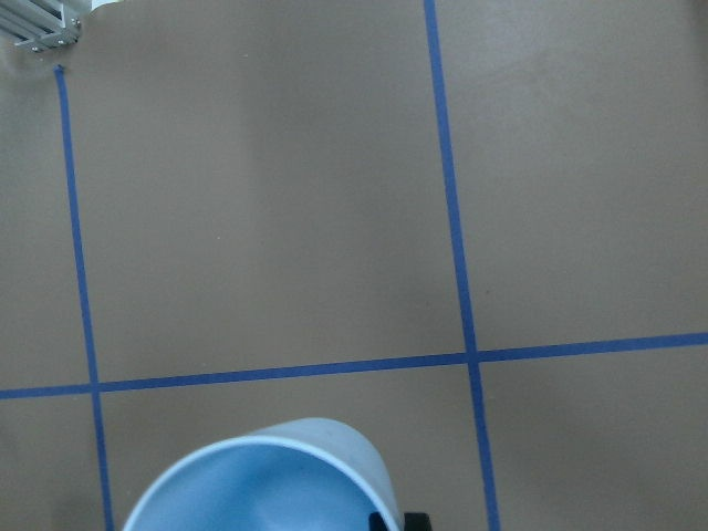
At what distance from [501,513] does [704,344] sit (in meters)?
0.22

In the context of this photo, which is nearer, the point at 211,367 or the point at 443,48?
the point at 443,48

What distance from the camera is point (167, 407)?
0.52 m

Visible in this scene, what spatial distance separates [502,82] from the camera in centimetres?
45.3

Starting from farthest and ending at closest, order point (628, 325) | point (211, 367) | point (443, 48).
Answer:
point (211, 367), point (443, 48), point (628, 325)

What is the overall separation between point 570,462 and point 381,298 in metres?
0.22

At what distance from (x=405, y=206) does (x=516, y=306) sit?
0.13 m

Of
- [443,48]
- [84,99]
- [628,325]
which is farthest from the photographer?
[84,99]

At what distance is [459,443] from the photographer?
1.501 feet

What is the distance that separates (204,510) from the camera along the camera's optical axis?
0.649ft

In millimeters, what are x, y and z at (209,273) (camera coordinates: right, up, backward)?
(-145, -10, -513)

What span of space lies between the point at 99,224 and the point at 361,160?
0.950 ft

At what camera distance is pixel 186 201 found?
1.704ft

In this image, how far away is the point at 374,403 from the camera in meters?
0.47

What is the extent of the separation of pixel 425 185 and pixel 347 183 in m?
0.07

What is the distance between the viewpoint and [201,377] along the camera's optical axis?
1.687ft

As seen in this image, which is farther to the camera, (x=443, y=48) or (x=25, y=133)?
(x=25, y=133)

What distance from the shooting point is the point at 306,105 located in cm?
49.2

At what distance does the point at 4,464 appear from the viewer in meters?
0.56

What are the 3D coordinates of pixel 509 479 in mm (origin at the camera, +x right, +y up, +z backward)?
(136, -190, -448)

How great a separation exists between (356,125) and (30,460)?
0.50 meters

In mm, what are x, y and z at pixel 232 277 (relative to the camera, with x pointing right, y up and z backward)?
(-121, -13, -507)

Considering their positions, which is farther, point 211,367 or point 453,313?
point 211,367
